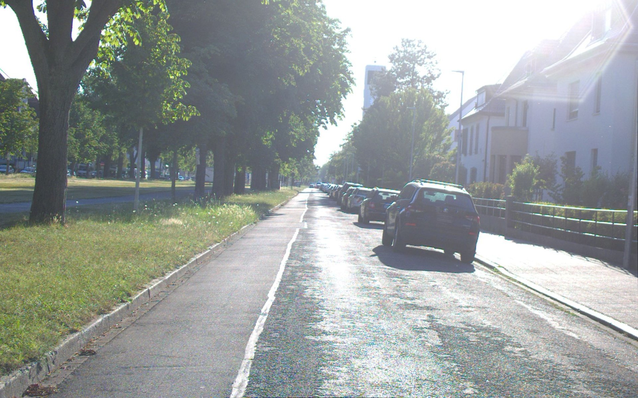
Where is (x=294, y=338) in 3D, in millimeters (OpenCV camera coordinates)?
(-228, 1443, 11484)

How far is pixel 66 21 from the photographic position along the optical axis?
905 inches

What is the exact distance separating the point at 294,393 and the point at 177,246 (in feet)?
45.2

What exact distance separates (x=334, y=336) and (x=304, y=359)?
1462mm

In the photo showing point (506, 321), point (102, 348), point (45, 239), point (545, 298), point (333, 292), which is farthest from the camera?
point (45, 239)

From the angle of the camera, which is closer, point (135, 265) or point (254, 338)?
point (254, 338)

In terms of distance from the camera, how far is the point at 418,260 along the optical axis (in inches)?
960

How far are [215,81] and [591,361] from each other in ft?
109

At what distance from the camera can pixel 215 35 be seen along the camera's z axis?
52.2m

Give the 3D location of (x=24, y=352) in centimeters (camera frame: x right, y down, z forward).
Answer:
(-235, 126, 915)

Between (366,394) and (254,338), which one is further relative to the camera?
(254,338)

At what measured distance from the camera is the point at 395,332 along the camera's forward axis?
12134mm

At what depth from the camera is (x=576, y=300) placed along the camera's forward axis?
18486mm

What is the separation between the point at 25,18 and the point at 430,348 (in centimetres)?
1397

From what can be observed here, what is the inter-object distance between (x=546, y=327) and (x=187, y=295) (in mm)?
5111

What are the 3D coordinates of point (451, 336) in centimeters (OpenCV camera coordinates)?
(142, 149, 1203)

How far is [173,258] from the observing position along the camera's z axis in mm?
19652

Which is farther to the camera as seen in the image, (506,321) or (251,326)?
(506,321)

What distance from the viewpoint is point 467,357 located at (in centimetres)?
1073

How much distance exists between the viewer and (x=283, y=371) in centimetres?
955

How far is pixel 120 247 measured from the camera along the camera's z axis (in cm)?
2048

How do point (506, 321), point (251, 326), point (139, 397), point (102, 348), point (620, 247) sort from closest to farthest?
point (139, 397) < point (102, 348) < point (251, 326) < point (506, 321) < point (620, 247)

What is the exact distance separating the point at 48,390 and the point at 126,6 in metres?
14.8
